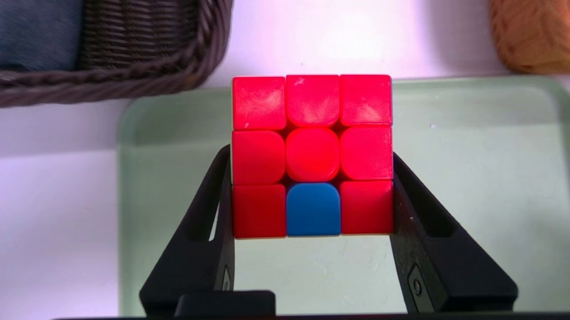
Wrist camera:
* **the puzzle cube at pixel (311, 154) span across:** 2.3in.
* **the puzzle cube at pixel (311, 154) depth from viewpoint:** 4.2in.
